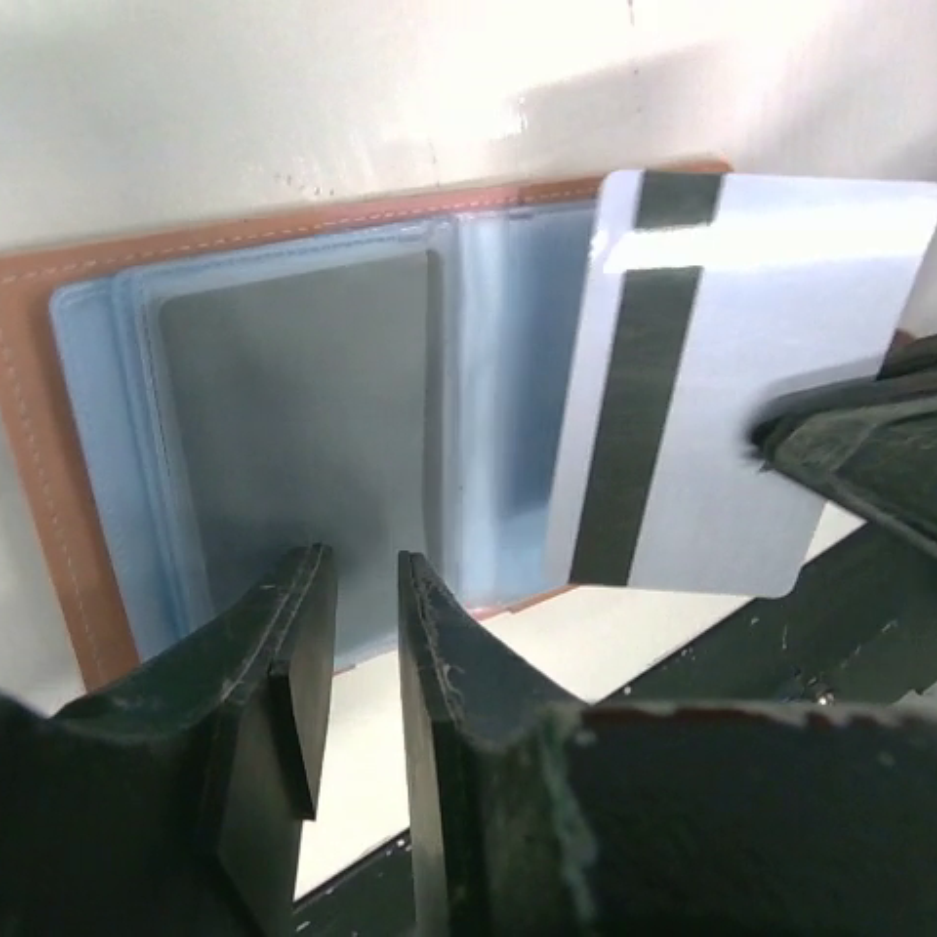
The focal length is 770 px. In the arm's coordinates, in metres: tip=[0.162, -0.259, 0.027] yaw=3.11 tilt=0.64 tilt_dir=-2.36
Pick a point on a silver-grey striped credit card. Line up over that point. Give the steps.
Silver-grey striped credit card: pixel (742, 291)
Going straight down, the gripper lands at: (321, 518)
Gap right in the image ~ 0.058 m
Gap up in the image ~ 0.050 m
Image right, in the arm's axes = (cos(yaw), sin(yaw)) = (cos(3.11), sin(3.11)) = (-1.000, 0.032)
Image up, in the arm's axes = (-sin(yaw), cos(yaw)) = (-0.032, -1.000)
Move = gap right * image right + gap up * image up = 0.058 * (-1.000, 0.032) + 0.050 * (-0.032, -1.000) = (-0.060, -0.048) m
Target = tip + move = (0.162, -0.259) + (-0.060, -0.048) = (0.102, -0.307) m
Length of the move = sqrt((-0.060)**2 + (-0.048)**2) = 0.077 m
Lined up before moving (within 0.02 m)? 0.077 >= 0.02, so no
